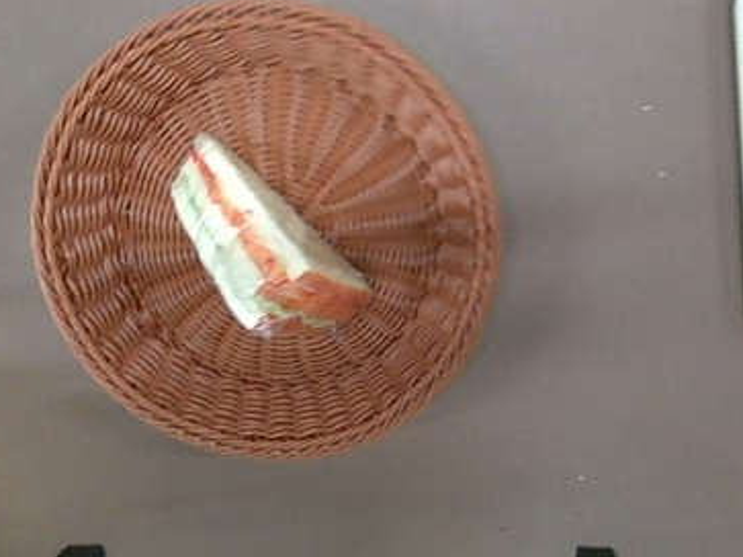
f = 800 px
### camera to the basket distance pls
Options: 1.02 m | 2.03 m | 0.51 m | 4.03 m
0.51 m

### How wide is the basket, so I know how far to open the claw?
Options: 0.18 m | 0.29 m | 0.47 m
0.29 m

